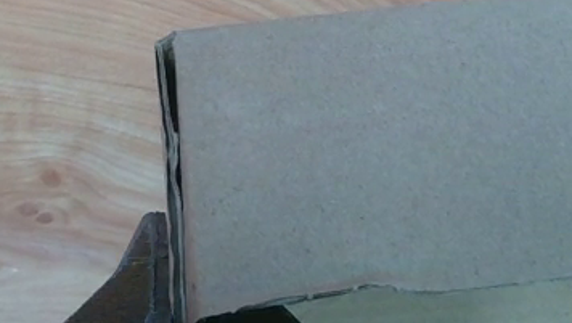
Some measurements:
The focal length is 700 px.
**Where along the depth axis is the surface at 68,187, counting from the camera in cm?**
18.6

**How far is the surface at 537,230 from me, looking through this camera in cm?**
10.1

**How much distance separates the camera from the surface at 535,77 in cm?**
11.0

